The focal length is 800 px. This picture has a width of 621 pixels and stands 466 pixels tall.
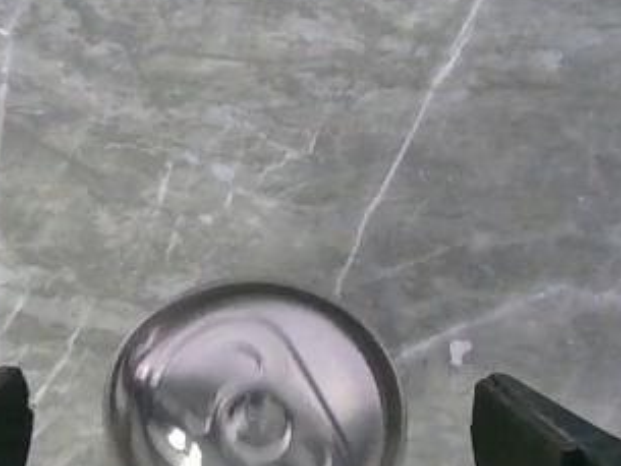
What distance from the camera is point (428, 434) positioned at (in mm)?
287

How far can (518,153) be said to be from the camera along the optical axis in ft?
1.028

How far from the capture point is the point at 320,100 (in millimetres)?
312

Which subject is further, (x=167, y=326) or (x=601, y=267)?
(x=601, y=267)

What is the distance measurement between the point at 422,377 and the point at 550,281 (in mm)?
61

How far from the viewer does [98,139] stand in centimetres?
30.2

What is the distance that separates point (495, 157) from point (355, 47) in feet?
0.226

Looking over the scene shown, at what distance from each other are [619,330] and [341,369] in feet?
0.622

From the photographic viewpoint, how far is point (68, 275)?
29.0cm

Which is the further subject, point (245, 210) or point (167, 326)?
point (245, 210)

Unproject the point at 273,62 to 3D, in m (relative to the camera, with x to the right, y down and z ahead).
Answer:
(-0.014, -0.065, 0.314)

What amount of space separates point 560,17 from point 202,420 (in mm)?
249

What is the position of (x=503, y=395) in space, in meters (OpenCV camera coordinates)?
(0.031, 0.027, 0.130)

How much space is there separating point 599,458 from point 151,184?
227 millimetres

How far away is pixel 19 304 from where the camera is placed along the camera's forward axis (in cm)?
28.7

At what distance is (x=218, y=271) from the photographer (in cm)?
29.5

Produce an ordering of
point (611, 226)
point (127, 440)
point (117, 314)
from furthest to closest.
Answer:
point (611, 226), point (117, 314), point (127, 440)

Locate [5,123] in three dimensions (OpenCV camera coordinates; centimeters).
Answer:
(-11.5, -4.1, 30.1)

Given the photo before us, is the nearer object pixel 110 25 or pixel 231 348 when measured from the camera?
pixel 231 348

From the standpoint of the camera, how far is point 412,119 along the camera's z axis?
31.3 centimetres

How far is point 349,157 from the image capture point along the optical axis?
0.308 meters

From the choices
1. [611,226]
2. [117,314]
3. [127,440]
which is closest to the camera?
[127,440]

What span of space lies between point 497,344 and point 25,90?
202 mm
